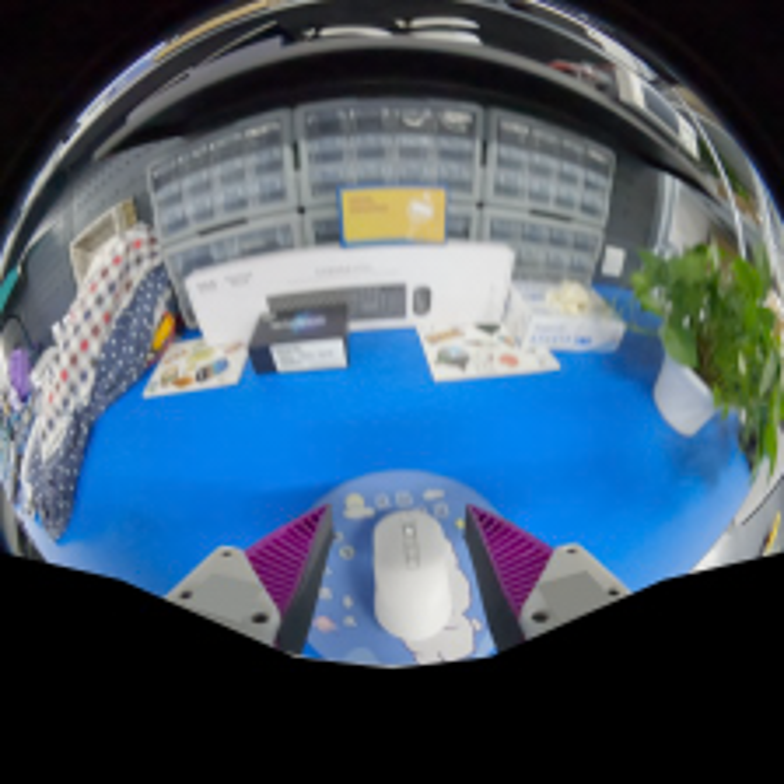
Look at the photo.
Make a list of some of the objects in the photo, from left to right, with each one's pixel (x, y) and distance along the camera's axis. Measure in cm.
- sticker sheet: [190, 365], 44.9 cm
- black box: [295, 337], 40.0 cm
- blue mouse pad: [344, 628], 19.3 cm
- yellow box: [365, 215], 36.4 cm
- white computer mouse: [411, 547], 21.7 cm
- white keyboard box: [442, 281], 44.3 cm
- sticker sheet: [453, 351], 44.8 cm
- tissue box: [530, 316], 41.9 cm

